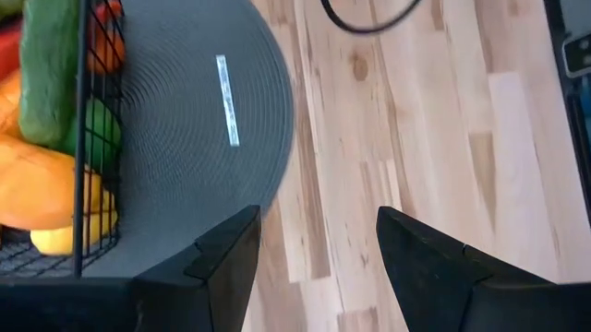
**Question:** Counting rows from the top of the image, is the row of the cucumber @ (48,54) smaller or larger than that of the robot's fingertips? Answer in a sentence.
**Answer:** The row number is smaller for the cucumber @ (48,54).

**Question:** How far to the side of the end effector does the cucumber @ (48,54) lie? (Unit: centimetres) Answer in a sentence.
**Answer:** Measured sideways from the fingers, the position of the cucumber @ (48,54) is 19.2 cm to the left.

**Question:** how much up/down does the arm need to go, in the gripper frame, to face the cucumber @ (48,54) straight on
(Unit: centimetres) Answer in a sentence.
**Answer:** In the gripper frame, the vertical correction needed to align with the cucumber @ (48,54) is 6.0 cm up.

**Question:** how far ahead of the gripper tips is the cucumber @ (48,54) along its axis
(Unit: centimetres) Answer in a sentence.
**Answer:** The cucumber @ (48,54) lies ahead of the gripper tips, along the gripper axis, by 13.4 cm.

